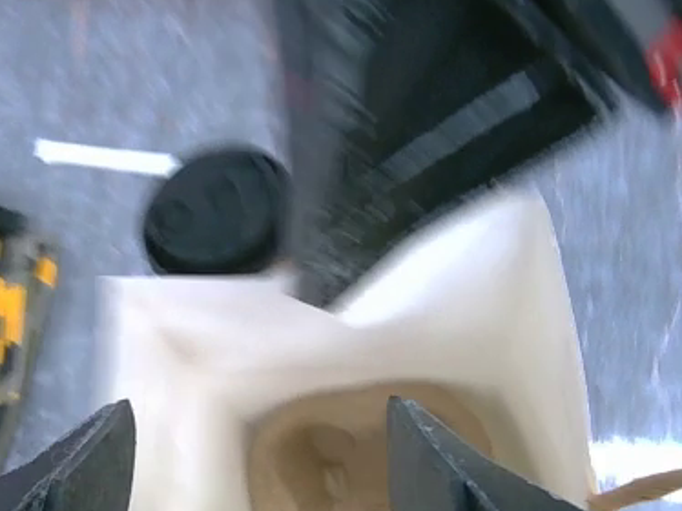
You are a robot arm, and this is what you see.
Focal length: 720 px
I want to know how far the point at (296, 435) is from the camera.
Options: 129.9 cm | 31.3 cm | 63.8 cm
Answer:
31.3 cm
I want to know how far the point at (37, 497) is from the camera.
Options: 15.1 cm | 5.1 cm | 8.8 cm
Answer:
8.8 cm
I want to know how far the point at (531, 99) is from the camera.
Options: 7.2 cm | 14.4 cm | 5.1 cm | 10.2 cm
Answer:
14.4 cm
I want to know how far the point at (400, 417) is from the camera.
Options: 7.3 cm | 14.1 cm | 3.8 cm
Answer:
14.1 cm
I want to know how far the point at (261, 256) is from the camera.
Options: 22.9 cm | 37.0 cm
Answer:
37.0 cm
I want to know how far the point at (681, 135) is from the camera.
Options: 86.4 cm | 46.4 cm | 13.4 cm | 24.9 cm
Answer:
46.4 cm
